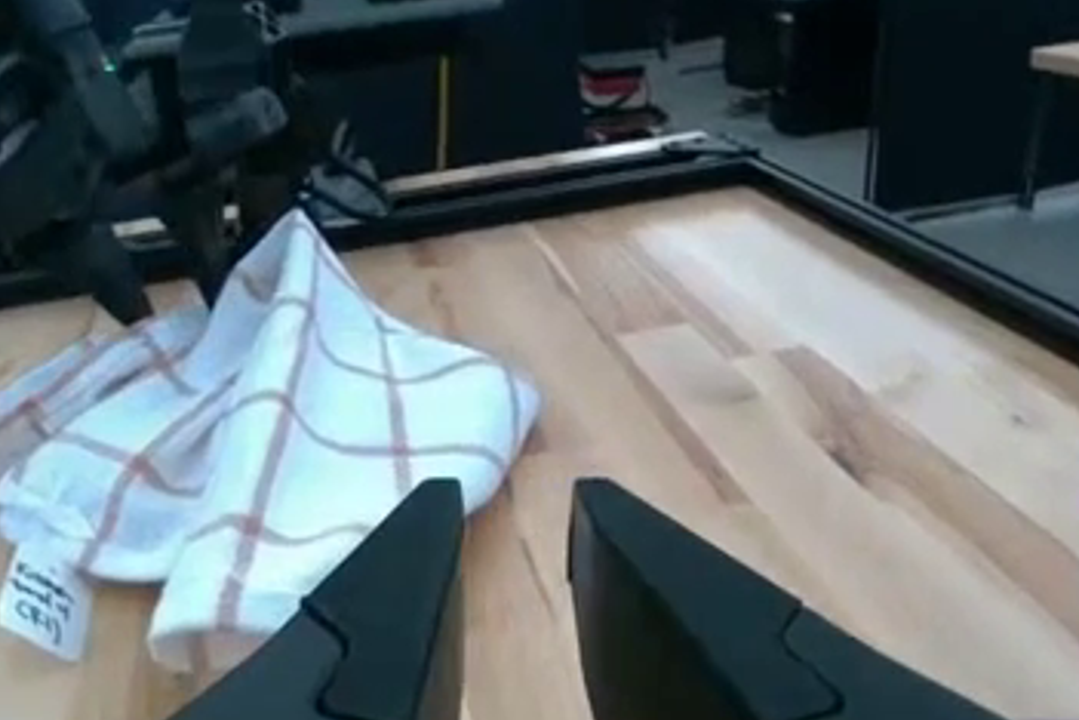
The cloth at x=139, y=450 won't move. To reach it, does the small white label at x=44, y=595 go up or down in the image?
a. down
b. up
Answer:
b
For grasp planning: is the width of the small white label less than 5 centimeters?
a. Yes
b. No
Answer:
a
